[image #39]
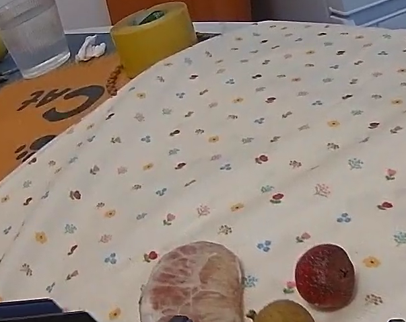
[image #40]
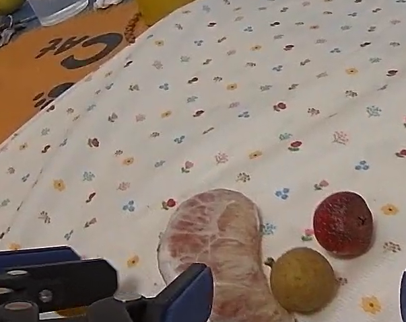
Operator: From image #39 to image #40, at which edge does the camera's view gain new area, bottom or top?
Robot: Bottom
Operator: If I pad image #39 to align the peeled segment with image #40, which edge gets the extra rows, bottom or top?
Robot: Bottom
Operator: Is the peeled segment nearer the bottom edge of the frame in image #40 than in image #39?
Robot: No
